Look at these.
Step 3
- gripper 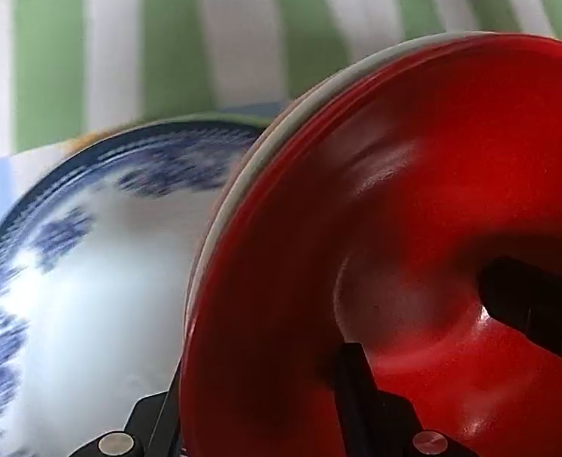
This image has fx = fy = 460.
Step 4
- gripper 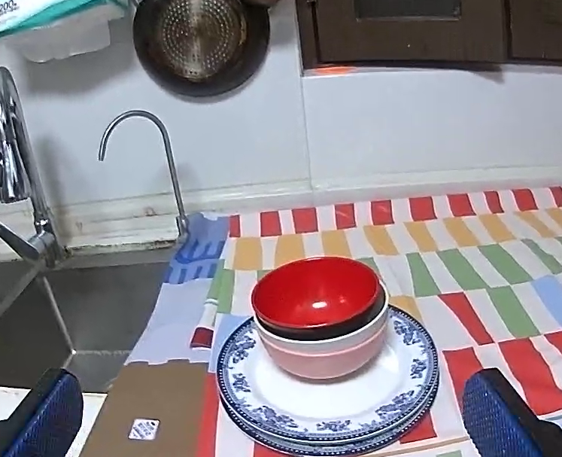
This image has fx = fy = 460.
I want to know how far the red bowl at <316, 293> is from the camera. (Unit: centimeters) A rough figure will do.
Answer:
47
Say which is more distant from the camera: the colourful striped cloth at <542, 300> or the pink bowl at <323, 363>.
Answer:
colourful striped cloth
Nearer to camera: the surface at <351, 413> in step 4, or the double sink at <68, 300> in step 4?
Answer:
surface at <351, 413> in step 4
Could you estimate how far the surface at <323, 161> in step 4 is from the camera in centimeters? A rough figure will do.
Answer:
82
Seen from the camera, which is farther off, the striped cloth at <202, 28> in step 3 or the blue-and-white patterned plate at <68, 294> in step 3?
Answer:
striped cloth
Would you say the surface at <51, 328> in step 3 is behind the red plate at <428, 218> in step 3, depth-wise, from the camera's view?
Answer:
yes
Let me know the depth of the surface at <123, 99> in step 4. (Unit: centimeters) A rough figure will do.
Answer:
78
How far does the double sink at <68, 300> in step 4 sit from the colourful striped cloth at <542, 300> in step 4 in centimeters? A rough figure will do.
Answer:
80
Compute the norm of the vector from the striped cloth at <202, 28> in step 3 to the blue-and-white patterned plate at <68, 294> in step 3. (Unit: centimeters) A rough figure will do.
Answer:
14
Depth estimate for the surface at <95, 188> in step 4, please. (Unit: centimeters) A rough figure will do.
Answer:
85
